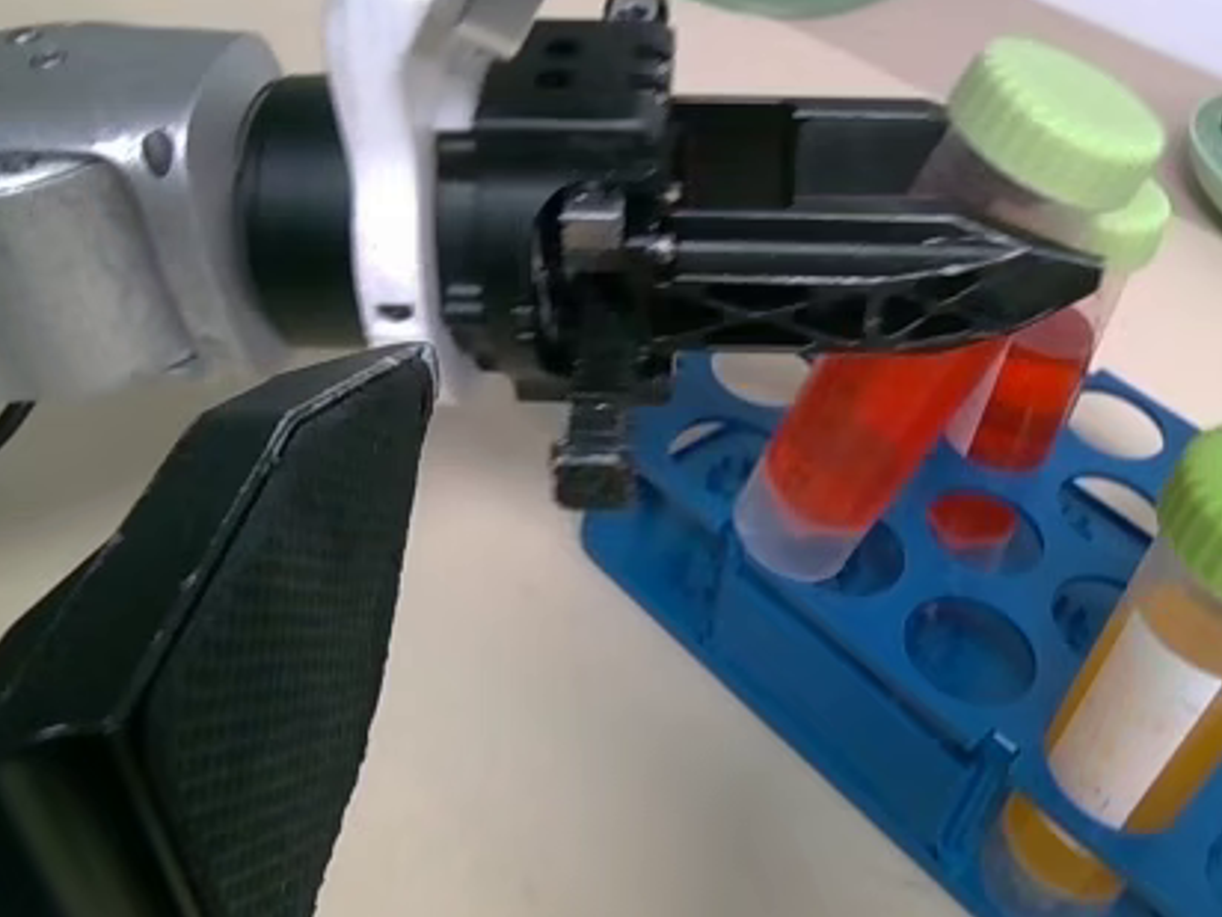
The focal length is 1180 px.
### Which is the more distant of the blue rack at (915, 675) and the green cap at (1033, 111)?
the blue rack

